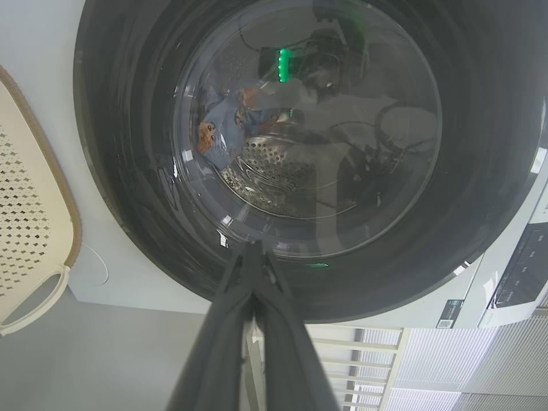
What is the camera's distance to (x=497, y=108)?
0.25 metres

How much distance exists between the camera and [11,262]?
0.35 m

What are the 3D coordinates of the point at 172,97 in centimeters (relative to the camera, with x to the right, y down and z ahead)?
(-11.0, -11.7, 29.5)

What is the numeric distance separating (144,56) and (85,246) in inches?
12.68

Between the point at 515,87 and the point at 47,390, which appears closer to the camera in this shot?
the point at 515,87

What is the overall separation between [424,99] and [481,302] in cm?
28.6

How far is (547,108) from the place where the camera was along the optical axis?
0.24 meters

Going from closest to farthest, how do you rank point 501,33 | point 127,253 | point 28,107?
point 501,33, point 28,107, point 127,253

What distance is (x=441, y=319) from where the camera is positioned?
407mm

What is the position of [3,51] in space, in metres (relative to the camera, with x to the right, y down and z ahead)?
(-0.310, -0.176, 0.286)

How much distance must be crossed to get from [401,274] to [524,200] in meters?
0.14

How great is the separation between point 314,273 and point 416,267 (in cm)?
11.9

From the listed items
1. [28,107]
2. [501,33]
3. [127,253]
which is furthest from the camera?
[127,253]

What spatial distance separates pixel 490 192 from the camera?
0.934 feet

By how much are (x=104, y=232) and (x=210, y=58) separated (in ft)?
0.97

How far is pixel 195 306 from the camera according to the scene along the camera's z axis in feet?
1.52

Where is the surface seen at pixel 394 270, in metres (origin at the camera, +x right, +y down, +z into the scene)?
(0.143, 0.077, 0.341)

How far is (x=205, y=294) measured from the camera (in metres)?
0.38

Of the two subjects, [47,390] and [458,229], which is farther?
[47,390]

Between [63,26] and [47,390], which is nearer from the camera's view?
[63,26]

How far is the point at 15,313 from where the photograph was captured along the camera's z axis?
1.000 feet

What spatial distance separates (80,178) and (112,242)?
0.354 ft

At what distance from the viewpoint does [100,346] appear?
1.900ft
